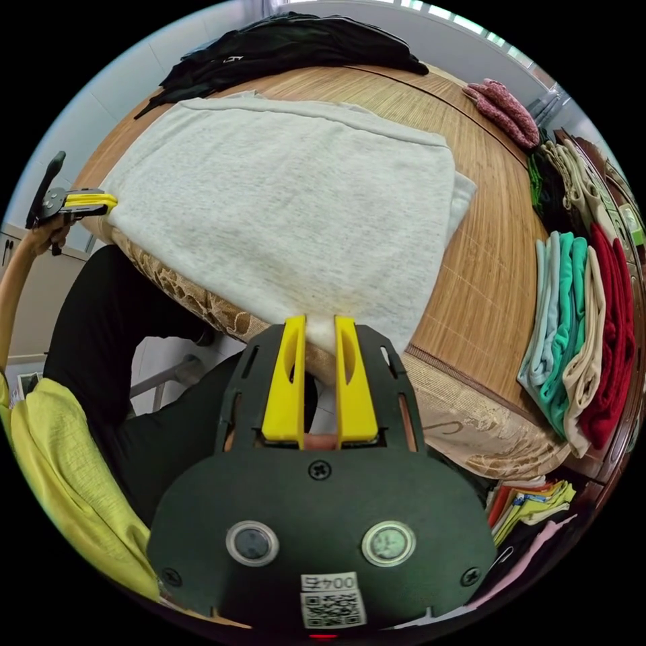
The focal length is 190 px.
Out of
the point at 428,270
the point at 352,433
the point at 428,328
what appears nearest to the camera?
the point at 352,433

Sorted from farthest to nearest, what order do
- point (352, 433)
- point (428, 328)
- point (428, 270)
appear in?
1. point (428, 328)
2. point (428, 270)
3. point (352, 433)

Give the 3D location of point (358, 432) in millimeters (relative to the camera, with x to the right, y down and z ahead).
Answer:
(12, 38, 60)

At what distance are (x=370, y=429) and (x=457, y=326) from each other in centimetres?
21.0

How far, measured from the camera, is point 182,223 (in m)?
0.164

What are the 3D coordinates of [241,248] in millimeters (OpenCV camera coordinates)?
(-84, -79, 169)

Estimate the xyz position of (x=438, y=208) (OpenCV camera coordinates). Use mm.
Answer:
(123, -127, 156)

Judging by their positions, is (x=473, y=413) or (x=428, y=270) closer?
(x=428, y=270)

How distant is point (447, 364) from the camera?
0.652 ft

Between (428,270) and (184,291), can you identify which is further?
(184,291)

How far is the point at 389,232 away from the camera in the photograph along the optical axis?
0.546 ft

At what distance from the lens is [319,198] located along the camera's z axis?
173 mm

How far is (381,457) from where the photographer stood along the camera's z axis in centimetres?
4.7

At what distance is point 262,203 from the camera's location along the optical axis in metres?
0.169

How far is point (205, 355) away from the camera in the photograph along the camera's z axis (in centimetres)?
82.6

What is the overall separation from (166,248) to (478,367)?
43.4 cm

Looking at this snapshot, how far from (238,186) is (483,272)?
0.347 metres

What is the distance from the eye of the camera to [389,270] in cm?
16.1

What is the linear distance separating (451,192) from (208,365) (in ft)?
3.448

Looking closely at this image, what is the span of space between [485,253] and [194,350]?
1.130 metres

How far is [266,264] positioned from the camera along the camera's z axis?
0.168 meters

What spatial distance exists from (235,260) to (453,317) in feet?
0.852

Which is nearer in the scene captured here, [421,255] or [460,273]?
[421,255]
